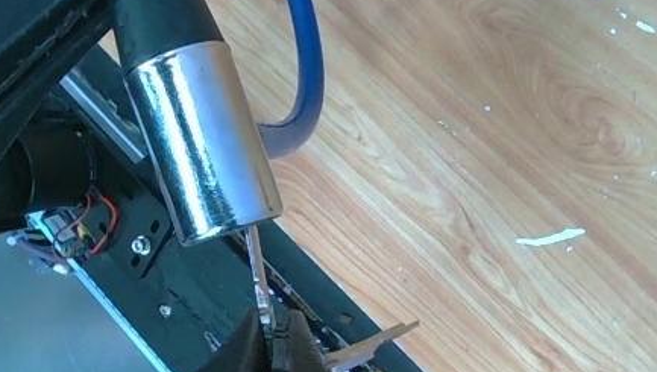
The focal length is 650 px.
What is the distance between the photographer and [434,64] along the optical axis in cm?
35.5

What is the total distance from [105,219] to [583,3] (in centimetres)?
34.8

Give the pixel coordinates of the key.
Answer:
[257, 278]

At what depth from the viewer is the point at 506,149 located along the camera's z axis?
342 millimetres

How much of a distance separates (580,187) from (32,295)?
0.45m

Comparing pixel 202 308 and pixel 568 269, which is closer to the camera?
pixel 568 269

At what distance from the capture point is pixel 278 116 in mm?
406

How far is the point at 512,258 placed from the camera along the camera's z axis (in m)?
0.35

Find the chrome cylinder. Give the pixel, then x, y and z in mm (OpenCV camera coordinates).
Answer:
[199,146], at (-26, -8, 133)

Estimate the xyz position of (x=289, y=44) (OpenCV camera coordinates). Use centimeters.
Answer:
(-2.4, -8.3, 39.6)

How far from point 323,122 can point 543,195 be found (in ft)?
0.43

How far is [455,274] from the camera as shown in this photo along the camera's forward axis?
14.35 inches

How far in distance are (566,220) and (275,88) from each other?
7.29 inches

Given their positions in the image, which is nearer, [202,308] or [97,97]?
[202,308]

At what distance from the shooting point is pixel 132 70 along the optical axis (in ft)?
0.45

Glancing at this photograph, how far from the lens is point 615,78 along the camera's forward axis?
0.31 metres

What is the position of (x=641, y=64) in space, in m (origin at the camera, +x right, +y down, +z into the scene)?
(0.142, -0.055, 0.308)

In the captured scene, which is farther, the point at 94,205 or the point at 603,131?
the point at 94,205

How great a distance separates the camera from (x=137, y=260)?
477 mm
